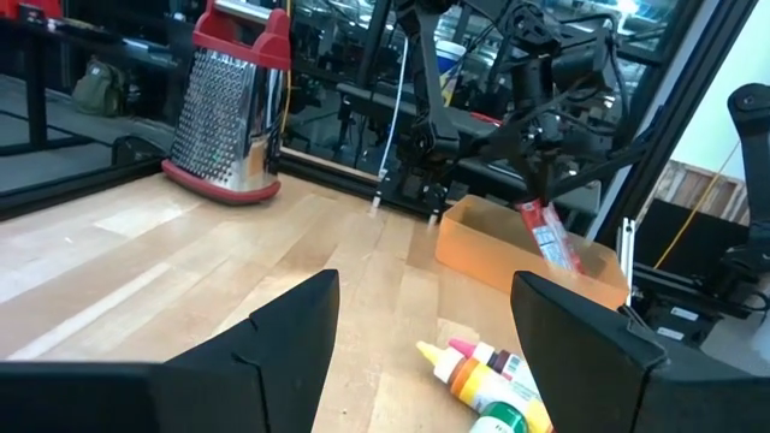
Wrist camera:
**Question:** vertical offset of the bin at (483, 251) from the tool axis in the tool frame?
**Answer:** Down 168 mm.

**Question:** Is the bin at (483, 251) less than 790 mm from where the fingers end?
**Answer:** Yes.

